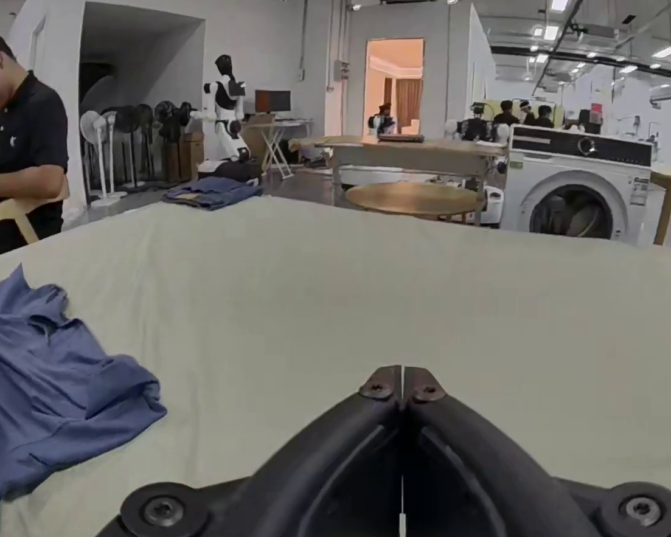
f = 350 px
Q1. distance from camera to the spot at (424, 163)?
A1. about 1373 millimetres

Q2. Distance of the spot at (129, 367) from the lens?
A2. about 292 millimetres

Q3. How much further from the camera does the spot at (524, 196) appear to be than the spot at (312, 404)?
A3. about 817 millimetres

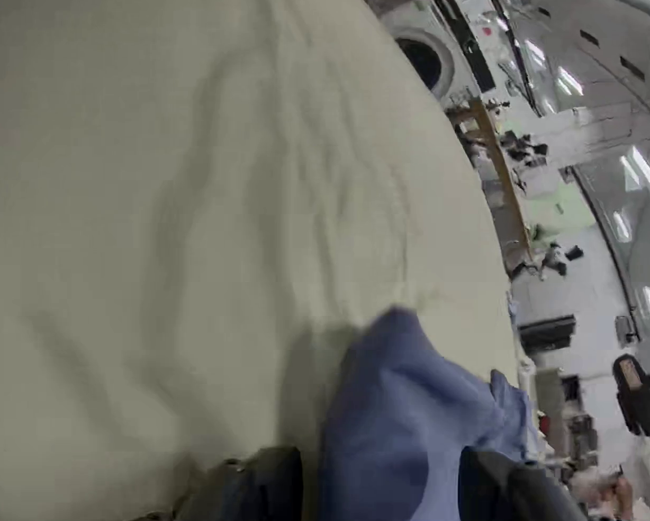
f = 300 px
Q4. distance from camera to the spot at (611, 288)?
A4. about 3701 millimetres

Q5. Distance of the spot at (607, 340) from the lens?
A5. about 3443 millimetres

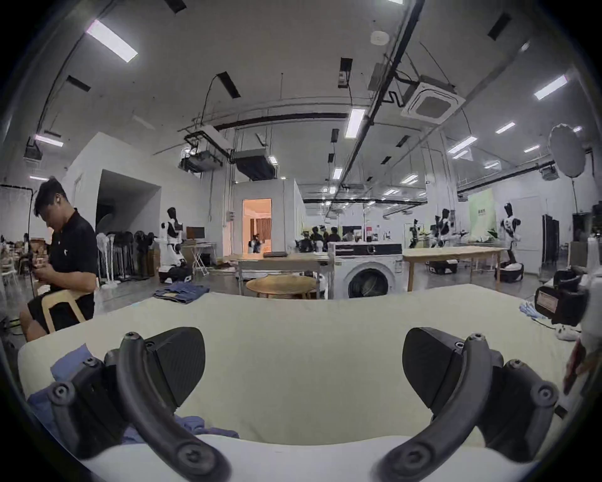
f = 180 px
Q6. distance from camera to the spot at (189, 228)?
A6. about 4480 millimetres

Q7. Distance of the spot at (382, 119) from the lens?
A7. about 5019 millimetres

